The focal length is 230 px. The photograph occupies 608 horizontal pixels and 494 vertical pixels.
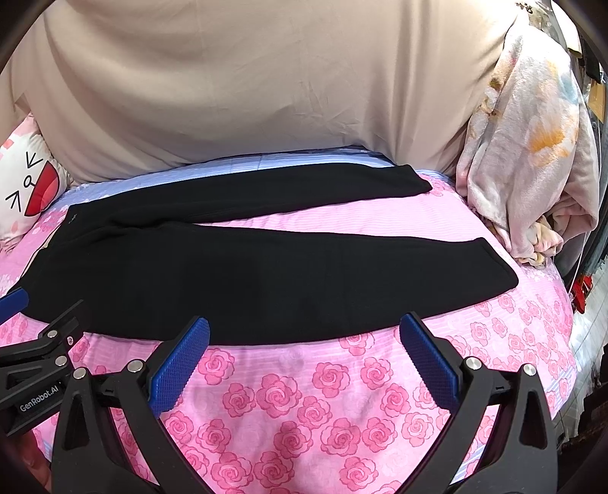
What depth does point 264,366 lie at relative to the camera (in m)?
0.205

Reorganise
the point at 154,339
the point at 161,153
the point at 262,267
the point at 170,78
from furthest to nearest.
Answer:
the point at 161,153, the point at 170,78, the point at 262,267, the point at 154,339

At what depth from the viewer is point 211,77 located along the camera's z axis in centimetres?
36.4

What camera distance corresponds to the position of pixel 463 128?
0.476 m

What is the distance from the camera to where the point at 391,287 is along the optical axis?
27.3 cm

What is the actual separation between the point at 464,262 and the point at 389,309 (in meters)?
0.168

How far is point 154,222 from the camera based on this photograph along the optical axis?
35.7 centimetres

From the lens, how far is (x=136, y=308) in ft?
0.782

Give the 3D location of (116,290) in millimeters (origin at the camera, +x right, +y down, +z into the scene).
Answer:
(-265, 61, 252)

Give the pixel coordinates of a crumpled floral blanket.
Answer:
[532, 151]

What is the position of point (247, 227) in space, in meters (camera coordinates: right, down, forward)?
(-0.083, -0.030, 0.349)

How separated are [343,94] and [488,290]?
477mm

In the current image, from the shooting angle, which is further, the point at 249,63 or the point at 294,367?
the point at 249,63

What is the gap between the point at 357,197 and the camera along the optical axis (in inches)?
16.91

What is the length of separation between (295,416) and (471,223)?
1.543ft

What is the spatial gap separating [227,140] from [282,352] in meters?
0.499

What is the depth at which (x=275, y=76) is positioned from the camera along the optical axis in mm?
387

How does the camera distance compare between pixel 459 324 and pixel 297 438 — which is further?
pixel 459 324
